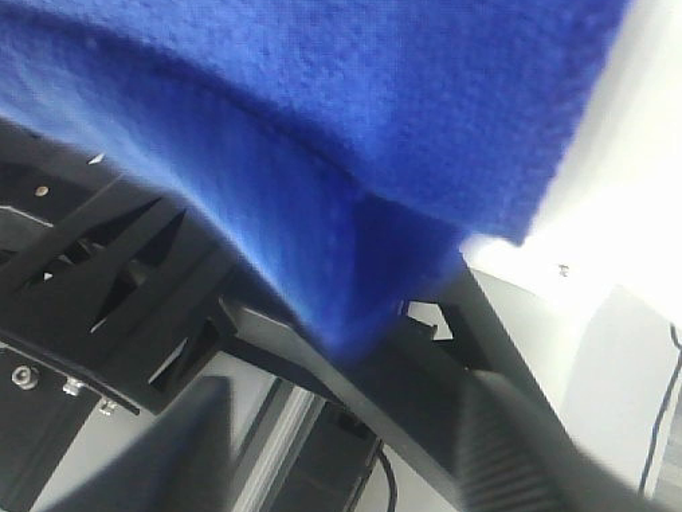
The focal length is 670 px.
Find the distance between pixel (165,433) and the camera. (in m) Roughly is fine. 0.09
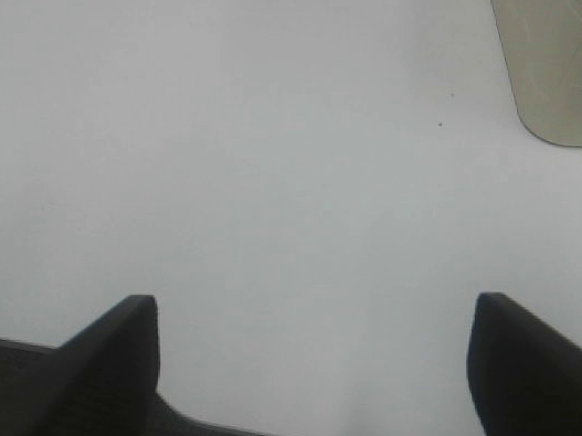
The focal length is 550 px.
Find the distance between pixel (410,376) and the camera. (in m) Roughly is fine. 0.31
